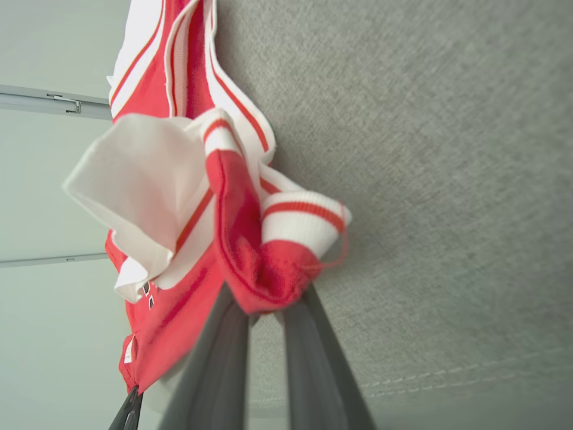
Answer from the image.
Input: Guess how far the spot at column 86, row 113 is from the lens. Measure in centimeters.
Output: about 74.4 cm
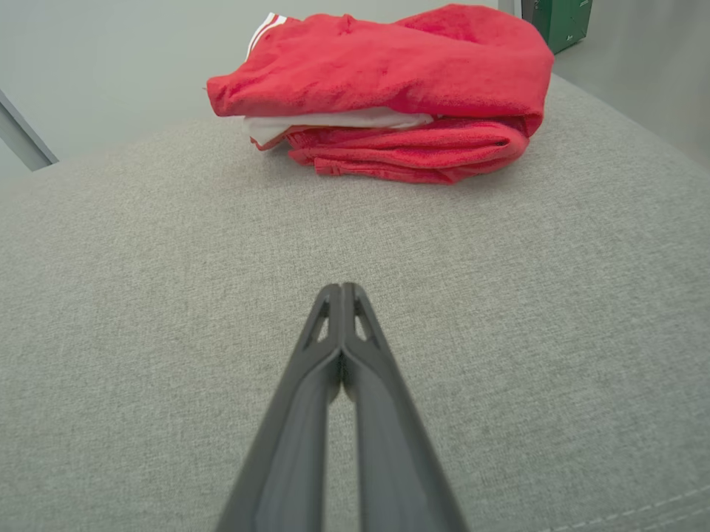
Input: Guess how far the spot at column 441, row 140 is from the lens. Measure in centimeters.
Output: about 21.1 cm
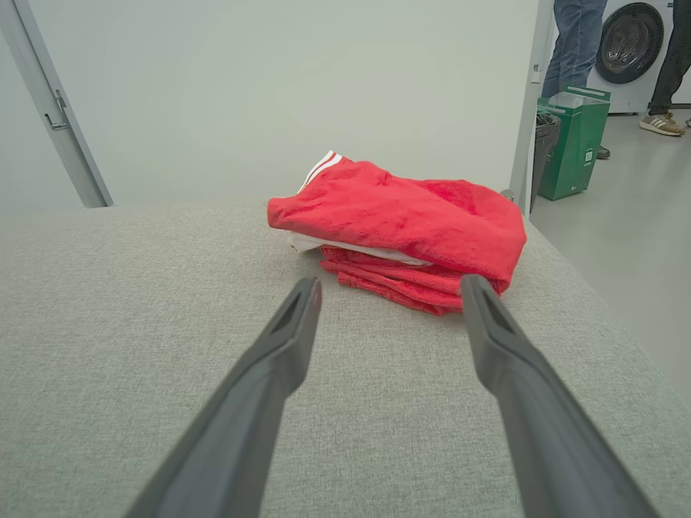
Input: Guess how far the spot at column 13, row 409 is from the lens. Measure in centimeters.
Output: about 24.1 cm
